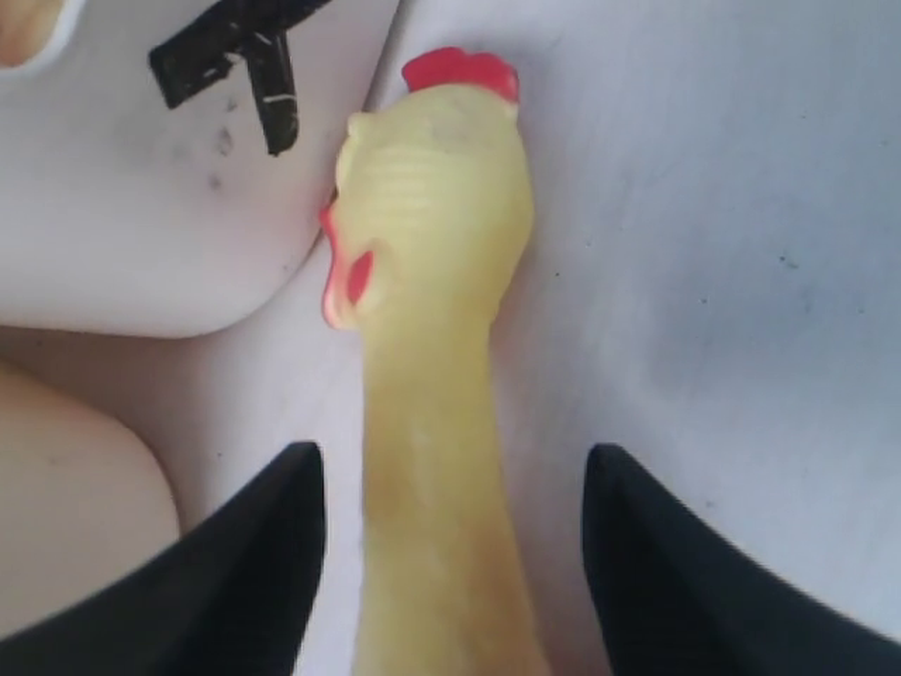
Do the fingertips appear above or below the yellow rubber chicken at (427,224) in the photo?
Below

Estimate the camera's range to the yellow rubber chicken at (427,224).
5.6 in

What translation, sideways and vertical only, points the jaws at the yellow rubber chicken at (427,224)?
Left: 0.2 in, then up: 1.5 in

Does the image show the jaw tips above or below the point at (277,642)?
Above

